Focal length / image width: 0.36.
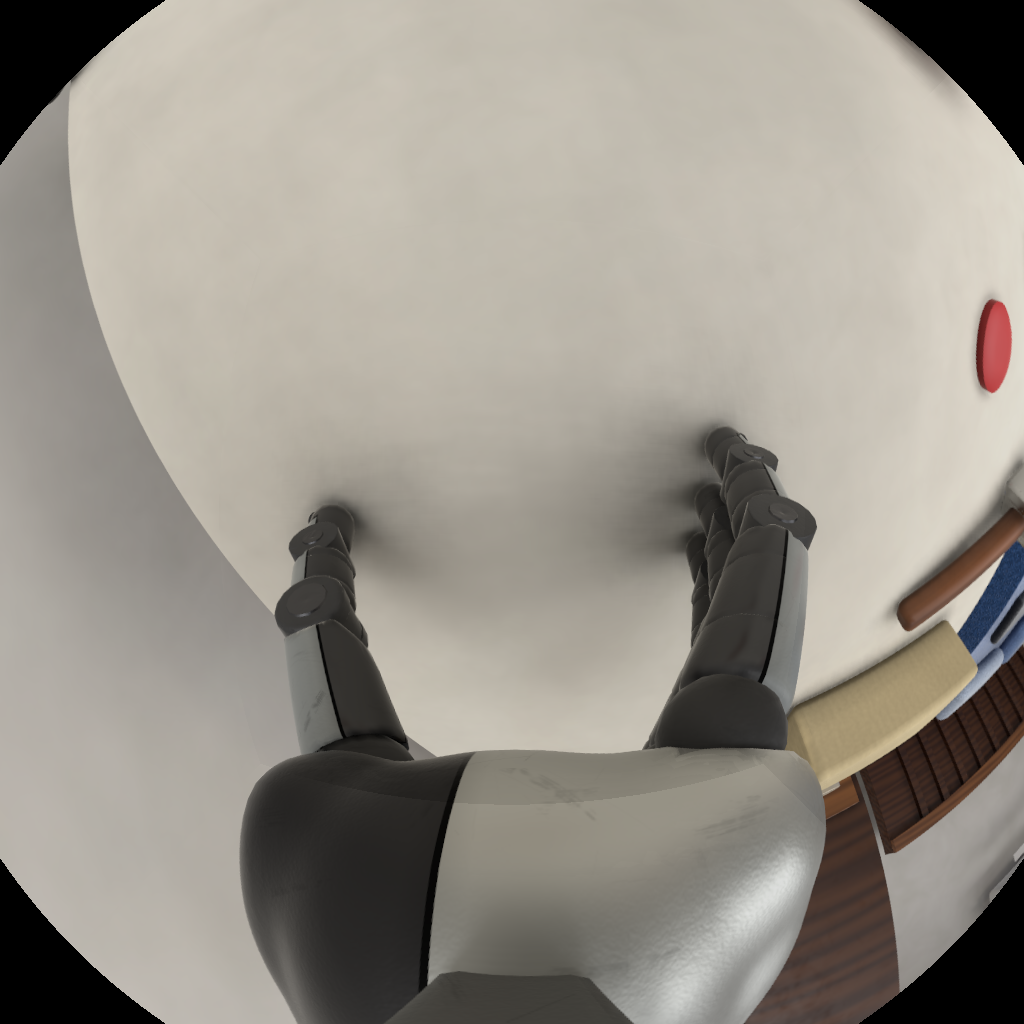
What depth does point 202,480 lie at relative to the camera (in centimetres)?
13.5

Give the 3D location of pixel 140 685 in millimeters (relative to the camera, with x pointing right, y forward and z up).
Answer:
(-288, 162, -135)

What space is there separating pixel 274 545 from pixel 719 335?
0.206m

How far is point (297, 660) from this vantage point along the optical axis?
0.071m

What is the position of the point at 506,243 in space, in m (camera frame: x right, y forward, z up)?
(-0.002, 0.089, 0.078)

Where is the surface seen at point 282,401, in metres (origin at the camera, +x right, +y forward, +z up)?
(-0.085, 0.116, 0.041)

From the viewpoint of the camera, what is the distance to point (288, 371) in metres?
0.110

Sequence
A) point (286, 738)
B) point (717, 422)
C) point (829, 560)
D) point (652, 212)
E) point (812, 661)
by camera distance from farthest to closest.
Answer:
point (286, 738) > point (812, 661) > point (829, 560) > point (717, 422) > point (652, 212)

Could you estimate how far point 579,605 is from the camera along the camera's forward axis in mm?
170

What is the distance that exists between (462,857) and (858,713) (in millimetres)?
426

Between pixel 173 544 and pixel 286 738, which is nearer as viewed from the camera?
pixel 173 544

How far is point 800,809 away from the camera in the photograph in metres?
0.021

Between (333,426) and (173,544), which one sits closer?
(333,426)

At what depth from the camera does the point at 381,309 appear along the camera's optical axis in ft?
0.329

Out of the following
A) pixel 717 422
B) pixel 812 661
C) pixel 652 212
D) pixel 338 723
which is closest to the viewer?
pixel 338 723

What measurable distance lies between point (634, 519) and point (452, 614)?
0.097 meters

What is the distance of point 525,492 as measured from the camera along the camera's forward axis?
137 mm

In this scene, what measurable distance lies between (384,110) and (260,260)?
0.213 feet

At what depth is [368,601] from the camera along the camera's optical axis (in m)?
0.173

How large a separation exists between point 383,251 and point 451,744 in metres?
0.337

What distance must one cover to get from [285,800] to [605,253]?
139mm

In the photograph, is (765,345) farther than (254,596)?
No

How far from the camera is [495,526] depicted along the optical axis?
0.145m
